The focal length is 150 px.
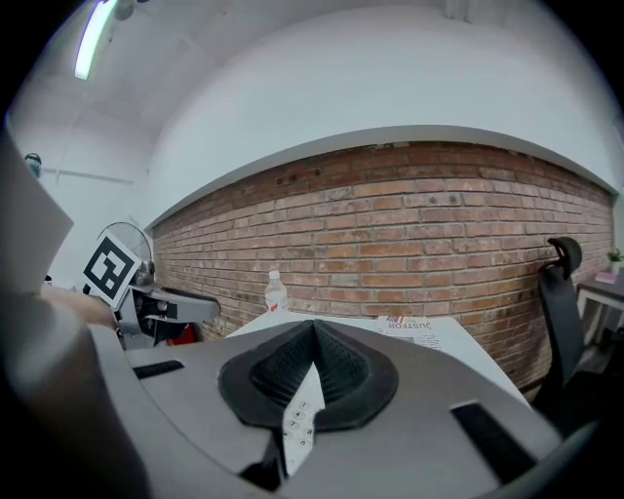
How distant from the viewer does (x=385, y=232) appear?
1.702 ft

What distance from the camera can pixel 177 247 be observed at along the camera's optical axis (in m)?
1.110

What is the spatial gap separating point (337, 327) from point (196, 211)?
4.332 feet

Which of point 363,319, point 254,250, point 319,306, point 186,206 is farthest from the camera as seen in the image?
point 186,206

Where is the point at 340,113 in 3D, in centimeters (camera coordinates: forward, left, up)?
(41.8, -9.8, 48.5)

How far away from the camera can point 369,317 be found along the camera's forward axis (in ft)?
1.782

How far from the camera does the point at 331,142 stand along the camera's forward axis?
0.478 meters

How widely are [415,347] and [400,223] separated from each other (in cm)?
53.1

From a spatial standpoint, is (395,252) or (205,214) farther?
(205,214)

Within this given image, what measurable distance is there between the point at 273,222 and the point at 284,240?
10.6 cm

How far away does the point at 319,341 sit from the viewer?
0.310ft

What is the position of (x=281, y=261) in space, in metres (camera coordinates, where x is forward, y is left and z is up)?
(0.681, 0.152, -0.065)

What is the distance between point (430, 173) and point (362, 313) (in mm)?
616

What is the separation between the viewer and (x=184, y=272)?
41.90 inches

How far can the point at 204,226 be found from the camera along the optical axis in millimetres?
916

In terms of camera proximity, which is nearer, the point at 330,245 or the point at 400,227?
the point at 400,227

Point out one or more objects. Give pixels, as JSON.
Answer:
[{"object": "keypad", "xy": [300, 425]}]

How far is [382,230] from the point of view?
20.58 inches
